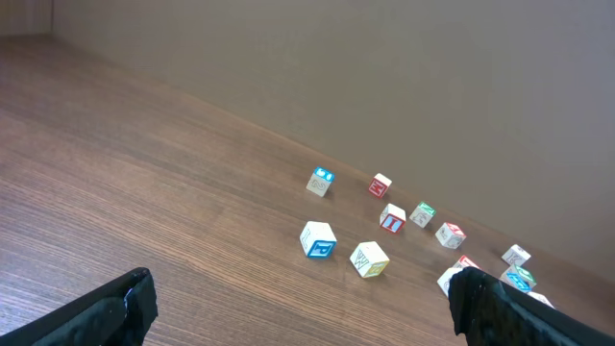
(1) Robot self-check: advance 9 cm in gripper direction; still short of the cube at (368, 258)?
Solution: Yes.
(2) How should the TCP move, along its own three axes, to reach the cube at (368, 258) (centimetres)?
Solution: Right by 7 cm, then down by 18 cm, then forward by 22 cm.
